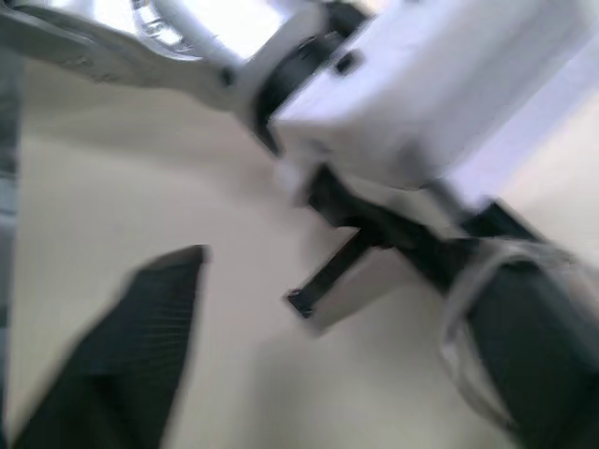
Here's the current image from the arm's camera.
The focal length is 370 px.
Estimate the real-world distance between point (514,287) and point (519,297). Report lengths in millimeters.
About 2 millimeters, straight-line.
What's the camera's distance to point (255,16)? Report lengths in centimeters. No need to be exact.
Maybe 11 centimeters.
